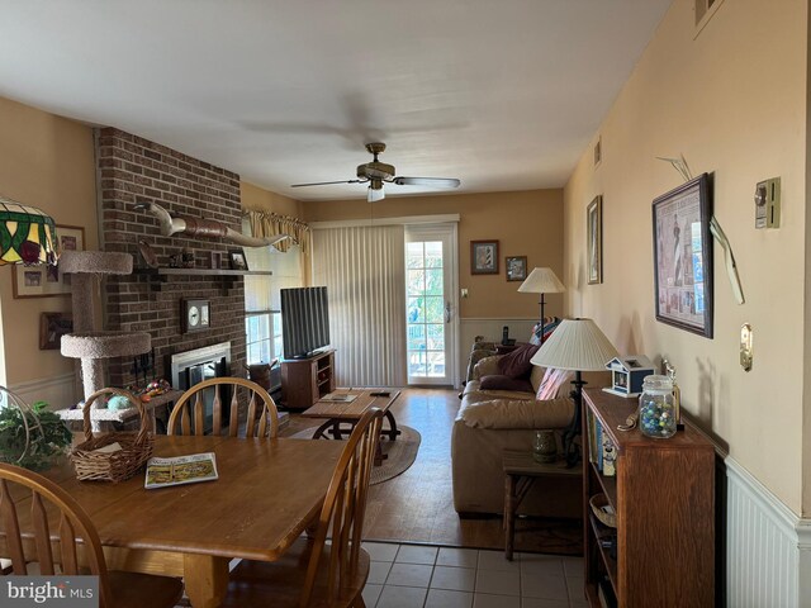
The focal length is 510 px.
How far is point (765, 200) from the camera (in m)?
1.30
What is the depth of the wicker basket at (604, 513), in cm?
197.9
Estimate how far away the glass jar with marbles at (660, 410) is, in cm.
157.0
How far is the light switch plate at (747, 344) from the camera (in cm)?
144.4
